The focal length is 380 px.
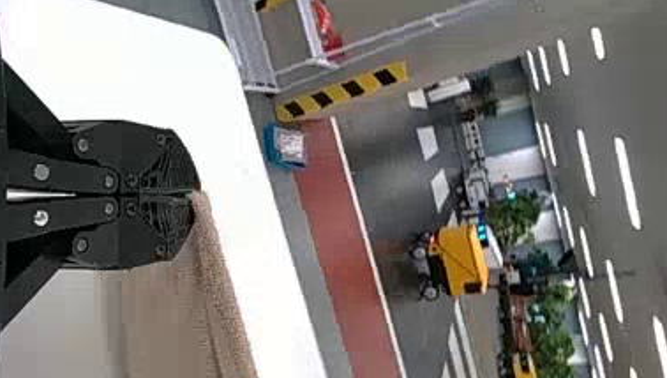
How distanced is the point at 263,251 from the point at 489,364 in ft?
28.41

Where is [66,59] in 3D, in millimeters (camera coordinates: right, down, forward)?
(-239, -116, 335)

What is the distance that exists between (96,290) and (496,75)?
1470.1 centimetres

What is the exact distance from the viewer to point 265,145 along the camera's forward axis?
2.12 metres

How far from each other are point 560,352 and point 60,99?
11.90m

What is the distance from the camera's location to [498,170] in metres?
13.69

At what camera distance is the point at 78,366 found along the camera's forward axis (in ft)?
0.95

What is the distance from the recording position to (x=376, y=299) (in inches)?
125.19

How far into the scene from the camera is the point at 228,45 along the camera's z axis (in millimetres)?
1882

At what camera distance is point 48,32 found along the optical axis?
1.072 feet

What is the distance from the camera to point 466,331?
20.828 ft

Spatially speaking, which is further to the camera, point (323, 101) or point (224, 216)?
point (323, 101)

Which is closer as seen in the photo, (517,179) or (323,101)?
(323,101)

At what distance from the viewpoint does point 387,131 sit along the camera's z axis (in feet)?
15.72

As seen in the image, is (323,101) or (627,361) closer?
(323,101)

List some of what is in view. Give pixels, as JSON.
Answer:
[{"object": "towel", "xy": [168, 336]}]

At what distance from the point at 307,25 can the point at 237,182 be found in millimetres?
1468

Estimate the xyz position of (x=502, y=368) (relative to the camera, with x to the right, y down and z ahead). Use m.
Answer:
(3.796, 4.042, 8.559)
